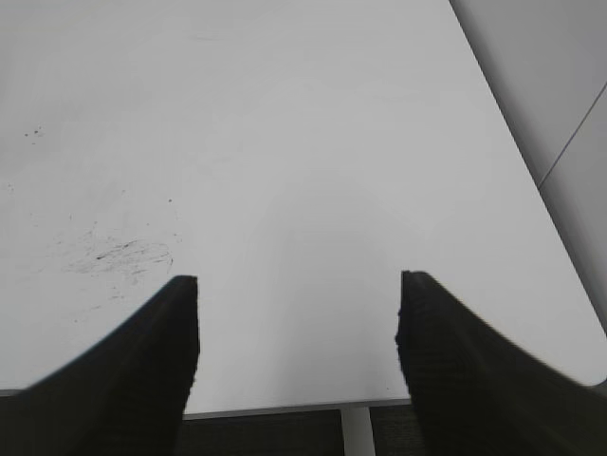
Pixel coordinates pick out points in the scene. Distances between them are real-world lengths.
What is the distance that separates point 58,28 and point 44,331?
1.337 ft

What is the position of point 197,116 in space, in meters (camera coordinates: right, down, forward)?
(-0.116, -0.100, 0.498)

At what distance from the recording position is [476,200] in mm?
436

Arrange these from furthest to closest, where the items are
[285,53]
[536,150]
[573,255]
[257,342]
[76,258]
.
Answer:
[285,53]
[536,150]
[573,255]
[76,258]
[257,342]

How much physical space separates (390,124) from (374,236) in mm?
142

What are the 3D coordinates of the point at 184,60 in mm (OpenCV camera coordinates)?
(-144, -177, 552)

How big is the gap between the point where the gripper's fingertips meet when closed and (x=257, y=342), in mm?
249

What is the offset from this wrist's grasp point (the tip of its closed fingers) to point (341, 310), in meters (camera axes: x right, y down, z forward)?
(0.030, 0.054, 0.250)

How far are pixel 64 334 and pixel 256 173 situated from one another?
211 millimetres

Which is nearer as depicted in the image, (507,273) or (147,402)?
(147,402)

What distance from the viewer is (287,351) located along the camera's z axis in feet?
1.154

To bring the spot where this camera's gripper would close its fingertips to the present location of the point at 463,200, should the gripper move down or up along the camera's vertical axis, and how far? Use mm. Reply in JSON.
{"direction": "up", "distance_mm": 34}

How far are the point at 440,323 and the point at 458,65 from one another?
1.718ft

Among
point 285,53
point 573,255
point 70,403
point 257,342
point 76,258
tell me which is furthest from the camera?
point 285,53

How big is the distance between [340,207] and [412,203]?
67 millimetres

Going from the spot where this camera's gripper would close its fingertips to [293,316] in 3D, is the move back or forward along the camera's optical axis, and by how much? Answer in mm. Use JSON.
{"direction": "forward", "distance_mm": 246}

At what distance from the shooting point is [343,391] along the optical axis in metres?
0.335

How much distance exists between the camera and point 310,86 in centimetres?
52.7

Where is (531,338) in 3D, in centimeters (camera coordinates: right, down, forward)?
(17.3, 9.9, 36.1)

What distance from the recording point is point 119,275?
38.7 cm

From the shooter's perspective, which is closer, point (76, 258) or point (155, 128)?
point (76, 258)

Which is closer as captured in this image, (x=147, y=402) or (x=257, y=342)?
(x=147, y=402)

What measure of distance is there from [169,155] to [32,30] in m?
0.289

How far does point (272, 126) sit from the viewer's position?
1.608 ft

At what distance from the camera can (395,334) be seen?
1.182ft

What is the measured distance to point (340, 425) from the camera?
3.314ft

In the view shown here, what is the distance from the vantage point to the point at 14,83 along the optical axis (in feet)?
1.725
